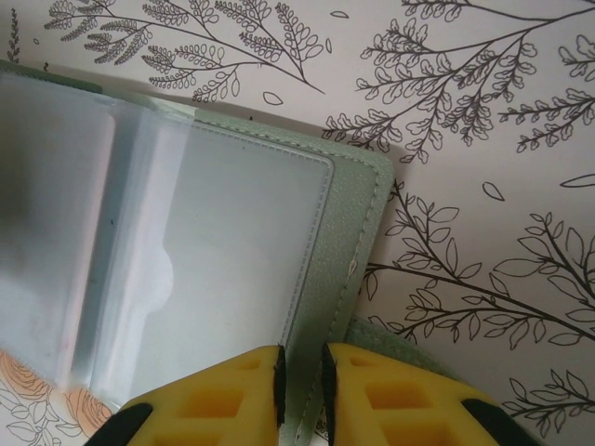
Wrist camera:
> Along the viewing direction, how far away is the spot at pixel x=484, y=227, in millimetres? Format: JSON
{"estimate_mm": 83}
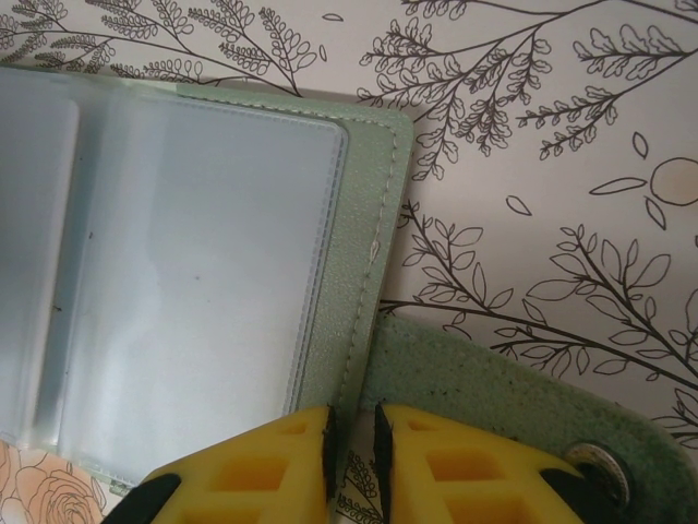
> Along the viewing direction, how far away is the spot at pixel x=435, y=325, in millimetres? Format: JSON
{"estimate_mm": 90}
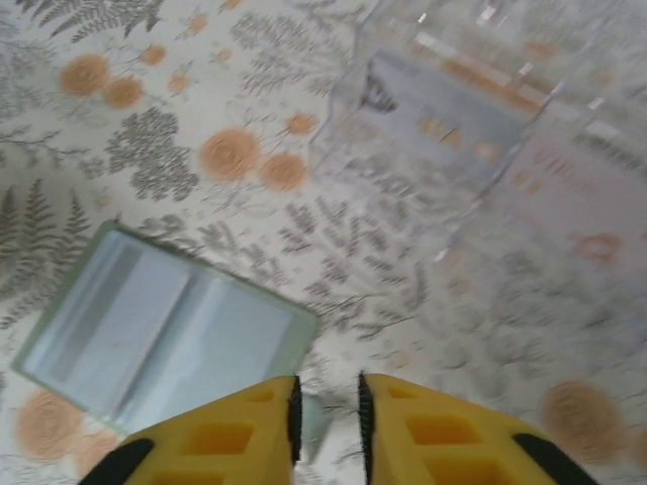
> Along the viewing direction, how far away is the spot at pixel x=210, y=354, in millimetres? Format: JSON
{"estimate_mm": 221}
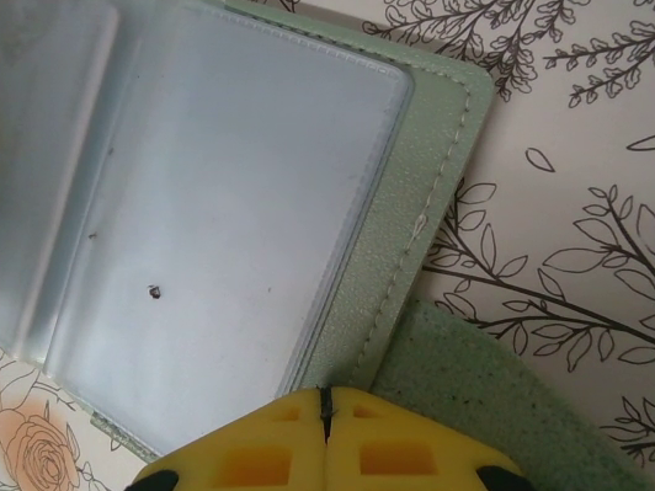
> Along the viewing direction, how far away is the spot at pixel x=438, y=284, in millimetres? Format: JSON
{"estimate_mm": 90}
